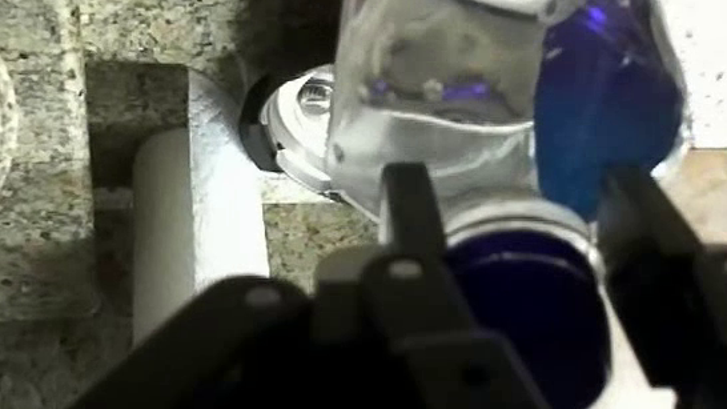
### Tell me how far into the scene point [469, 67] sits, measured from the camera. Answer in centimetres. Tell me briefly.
Roughly 18.1 centimetres.

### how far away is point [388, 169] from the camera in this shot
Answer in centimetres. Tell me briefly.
Maybe 16.2 centimetres.

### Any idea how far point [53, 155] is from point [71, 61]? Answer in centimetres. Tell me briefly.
Roughly 9.2 centimetres in a straight line.

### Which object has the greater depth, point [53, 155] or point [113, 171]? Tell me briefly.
The more distant is point [113, 171].

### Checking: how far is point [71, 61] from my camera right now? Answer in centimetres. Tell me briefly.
61.0 centimetres from the camera.

